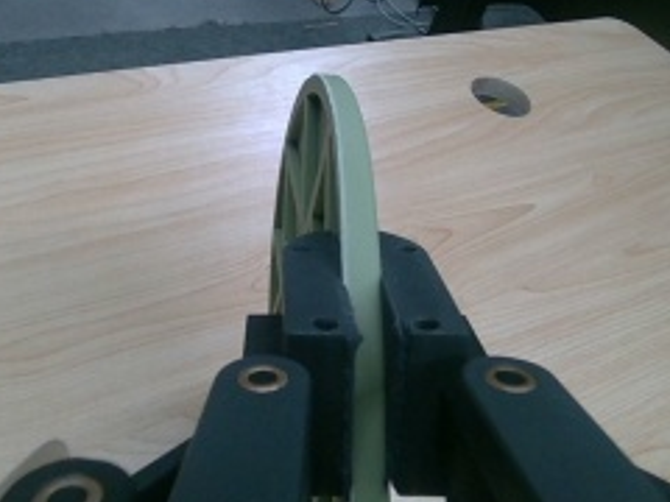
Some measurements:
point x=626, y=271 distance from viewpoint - 38 cm.
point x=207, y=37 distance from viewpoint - 145 cm.
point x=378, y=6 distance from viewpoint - 176 cm.
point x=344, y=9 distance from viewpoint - 170 cm.
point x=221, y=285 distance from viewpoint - 29 cm.
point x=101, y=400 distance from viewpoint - 24 cm.
